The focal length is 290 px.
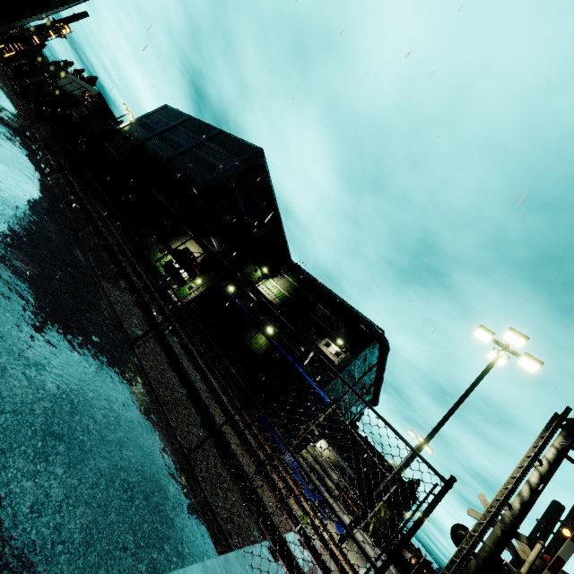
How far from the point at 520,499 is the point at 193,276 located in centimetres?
1926

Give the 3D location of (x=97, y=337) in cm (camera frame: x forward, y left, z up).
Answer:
(382, 253, -67)

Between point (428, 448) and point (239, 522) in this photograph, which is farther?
point (428, 448)

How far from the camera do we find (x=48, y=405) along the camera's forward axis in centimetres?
235

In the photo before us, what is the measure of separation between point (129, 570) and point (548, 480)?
42.1 feet

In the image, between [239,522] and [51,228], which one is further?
[51,228]

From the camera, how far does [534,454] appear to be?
957cm

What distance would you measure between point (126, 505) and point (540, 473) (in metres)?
12.7

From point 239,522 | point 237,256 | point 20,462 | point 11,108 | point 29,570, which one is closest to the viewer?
point 29,570

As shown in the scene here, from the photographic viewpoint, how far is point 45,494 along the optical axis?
6.22ft

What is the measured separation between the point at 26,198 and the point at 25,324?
4.68 metres

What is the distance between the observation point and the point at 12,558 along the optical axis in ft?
5.06

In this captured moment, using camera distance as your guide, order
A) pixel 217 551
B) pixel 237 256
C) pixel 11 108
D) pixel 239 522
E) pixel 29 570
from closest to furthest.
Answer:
pixel 29 570 → pixel 217 551 → pixel 239 522 → pixel 11 108 → pixel 237 256

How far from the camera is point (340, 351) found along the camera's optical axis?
94.4ft

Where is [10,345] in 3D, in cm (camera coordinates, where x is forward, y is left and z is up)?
(243, 234, -50)

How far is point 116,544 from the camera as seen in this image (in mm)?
1987

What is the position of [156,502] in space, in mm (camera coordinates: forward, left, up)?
(2523, 1147, -1897)

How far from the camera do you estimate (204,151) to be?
3091 centimetres

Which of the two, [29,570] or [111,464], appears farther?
[111,464]

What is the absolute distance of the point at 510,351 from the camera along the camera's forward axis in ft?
38.4

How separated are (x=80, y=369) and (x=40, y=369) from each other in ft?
1.58

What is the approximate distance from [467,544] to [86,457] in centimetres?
1216

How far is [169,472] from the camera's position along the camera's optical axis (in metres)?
3.09
